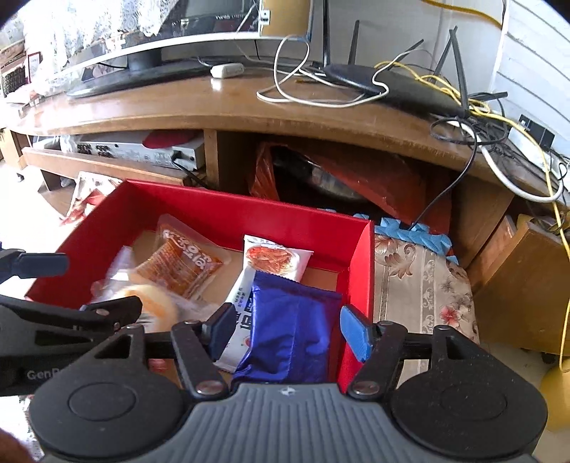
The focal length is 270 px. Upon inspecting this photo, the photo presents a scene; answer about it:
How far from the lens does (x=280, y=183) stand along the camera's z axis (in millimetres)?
386

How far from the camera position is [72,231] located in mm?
199

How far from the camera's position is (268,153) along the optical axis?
0.35 meters

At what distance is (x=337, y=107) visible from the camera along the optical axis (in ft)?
0.82

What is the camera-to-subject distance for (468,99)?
1.042ft

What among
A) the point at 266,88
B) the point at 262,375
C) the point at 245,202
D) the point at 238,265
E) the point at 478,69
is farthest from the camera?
the point at 478,69

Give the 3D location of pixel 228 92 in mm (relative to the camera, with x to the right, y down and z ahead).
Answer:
(-81, -215, 317)

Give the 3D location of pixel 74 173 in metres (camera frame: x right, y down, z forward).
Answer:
(-0.411, -0.143, 0.375)

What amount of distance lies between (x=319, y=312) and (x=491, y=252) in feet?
1.03

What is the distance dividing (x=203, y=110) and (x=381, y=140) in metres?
0.20

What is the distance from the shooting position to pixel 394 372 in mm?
64

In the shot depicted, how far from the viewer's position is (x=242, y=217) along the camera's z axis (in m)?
0.26

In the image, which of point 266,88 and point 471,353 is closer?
point 471,353

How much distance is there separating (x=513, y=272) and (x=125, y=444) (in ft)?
1.28

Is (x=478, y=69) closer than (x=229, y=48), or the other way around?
(x=478, y=69)

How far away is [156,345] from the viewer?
79 mm

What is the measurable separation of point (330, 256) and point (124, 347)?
0.23 m

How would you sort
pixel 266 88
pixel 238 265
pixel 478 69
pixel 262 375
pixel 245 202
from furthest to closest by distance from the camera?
pixel 478 69 > pixel 266 88 > pixel 238 265 > pixel 245 202 > pixel 262 375

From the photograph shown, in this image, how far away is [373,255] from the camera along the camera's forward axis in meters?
0.20

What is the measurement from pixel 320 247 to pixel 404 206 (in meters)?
0.16

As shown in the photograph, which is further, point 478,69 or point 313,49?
point 313,49

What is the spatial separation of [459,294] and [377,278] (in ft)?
0.34

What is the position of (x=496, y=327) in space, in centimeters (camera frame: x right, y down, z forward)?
(34.1, 13.1, 32.0)
